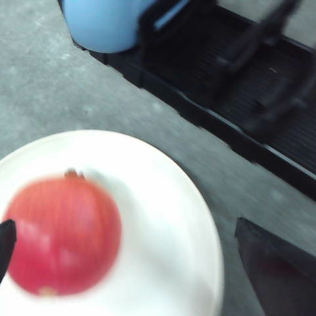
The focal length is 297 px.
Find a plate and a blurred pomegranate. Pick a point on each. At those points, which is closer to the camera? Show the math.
Plate: pixel (186, 218), depth ≈ 21.4 cm
Blurred pomegranate: pixel (64, 236), depth ≈ 16.4 cm
Compare the depths: 16.4 < 21.4
Answer: blurred pomegranate
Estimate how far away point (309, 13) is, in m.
0.295
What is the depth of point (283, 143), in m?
0.235
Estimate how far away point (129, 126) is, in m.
0.272
